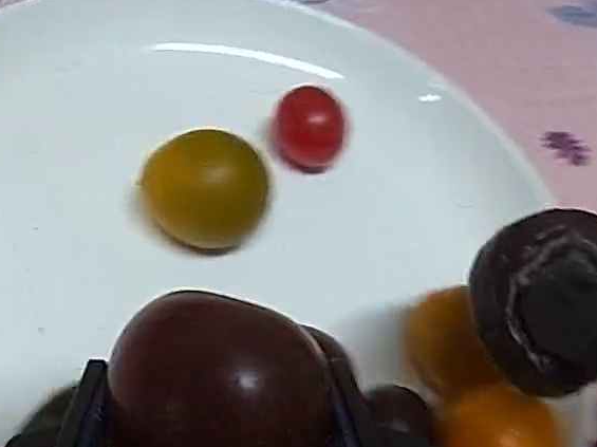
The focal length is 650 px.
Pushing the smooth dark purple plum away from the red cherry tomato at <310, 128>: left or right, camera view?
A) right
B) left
B) left
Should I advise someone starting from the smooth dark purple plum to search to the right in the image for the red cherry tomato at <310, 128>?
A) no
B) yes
B) yes
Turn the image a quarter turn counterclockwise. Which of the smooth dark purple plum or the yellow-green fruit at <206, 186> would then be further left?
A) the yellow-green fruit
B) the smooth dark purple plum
A) the yellow-green fruit
